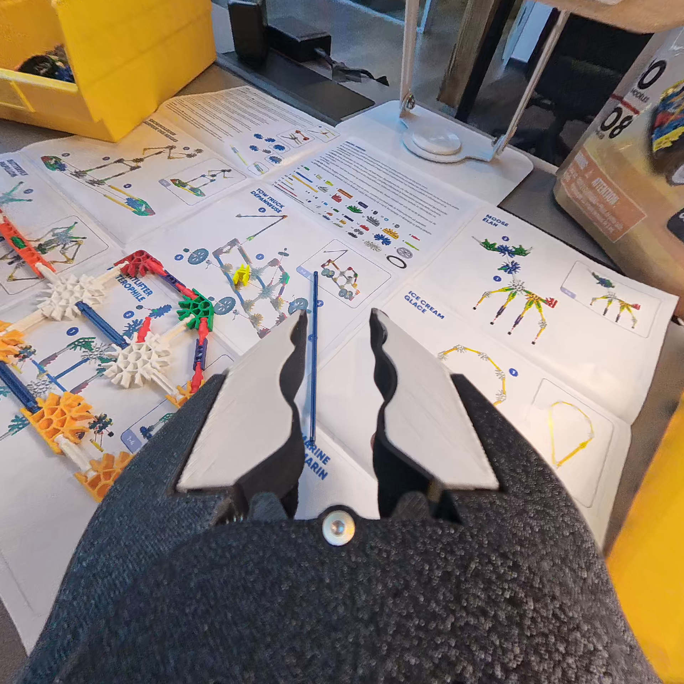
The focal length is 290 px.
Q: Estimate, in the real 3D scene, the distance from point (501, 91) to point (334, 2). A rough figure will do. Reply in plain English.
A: I'd say 240 centimetres.
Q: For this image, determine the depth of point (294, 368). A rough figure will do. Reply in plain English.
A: 10 centimetres from the camera.
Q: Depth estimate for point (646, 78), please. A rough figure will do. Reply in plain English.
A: It's about 27 centimetres away.
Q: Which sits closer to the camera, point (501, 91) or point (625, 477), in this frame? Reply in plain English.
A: Pretty sure it's point (625, 477).
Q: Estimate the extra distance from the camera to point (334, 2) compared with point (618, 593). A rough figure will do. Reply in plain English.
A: I'd say 308 centimetres.
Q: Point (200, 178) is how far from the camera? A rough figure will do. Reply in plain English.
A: That's 29 centimetres.
